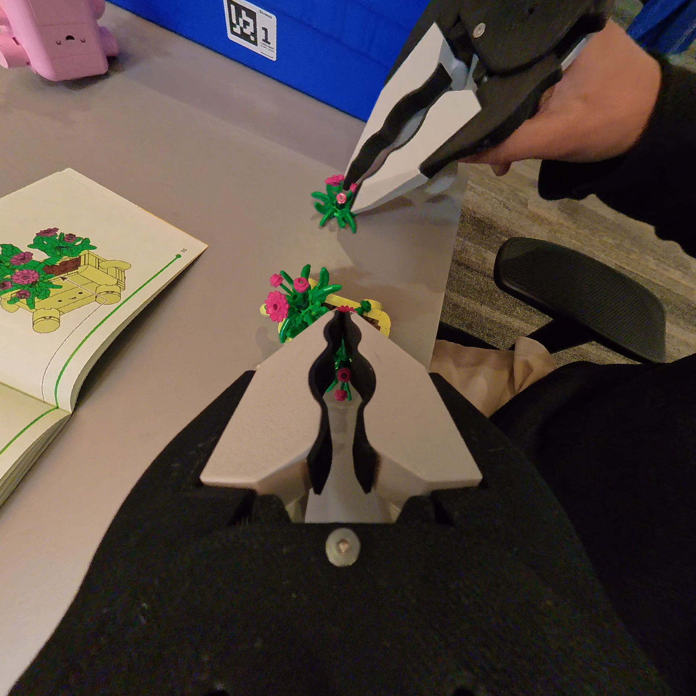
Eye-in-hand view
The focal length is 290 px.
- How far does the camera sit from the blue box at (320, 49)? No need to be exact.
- 9 inches
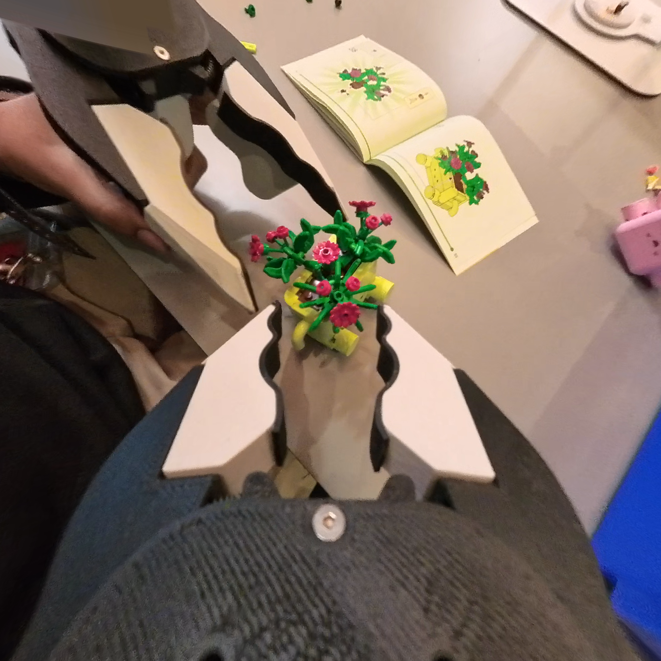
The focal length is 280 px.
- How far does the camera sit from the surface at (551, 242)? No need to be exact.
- 10 inches
